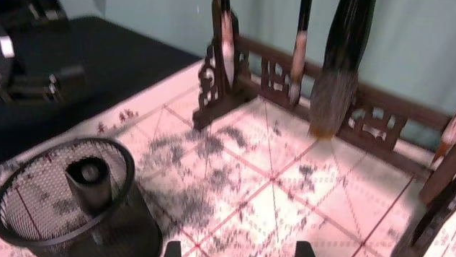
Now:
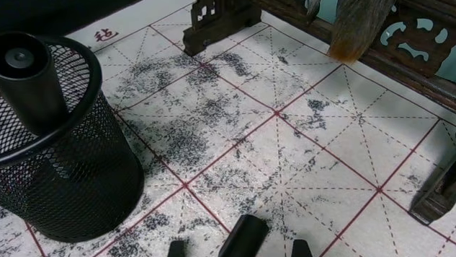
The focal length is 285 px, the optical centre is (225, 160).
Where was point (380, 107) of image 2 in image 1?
[359, 172]
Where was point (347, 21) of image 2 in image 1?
[318, 113]
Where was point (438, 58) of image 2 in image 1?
[392, 139]
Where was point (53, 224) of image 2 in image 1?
out of view
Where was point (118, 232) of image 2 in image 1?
out of view
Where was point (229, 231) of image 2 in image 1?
out of view
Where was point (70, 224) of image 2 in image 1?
out of view
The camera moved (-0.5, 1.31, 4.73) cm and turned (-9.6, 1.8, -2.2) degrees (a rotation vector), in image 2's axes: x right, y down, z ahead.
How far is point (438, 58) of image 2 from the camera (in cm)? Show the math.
Match in image 1: (392, 139)
Lens distortion: small
Without the rotation = (392, 139) rotated by (9.6, -1.8, 2.2) degrees = (386, 97)
Disparity in x = 386 - 438 = -52 px
Pixels from centre = 386 - 225 = 161 px
Depth = (focal length * move right - pixels from centre * move ahead) / disparity = (285 * (-0.5) - 161 * 4.73) / (-52) = (-142.5 - 761.53) / (-52) = -904.03 / (-52) = 17.4 cm
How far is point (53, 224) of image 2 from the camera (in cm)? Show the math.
Match in image 1: out of view, so can't triangulate
Depth by eye ≈ 16.9 cm
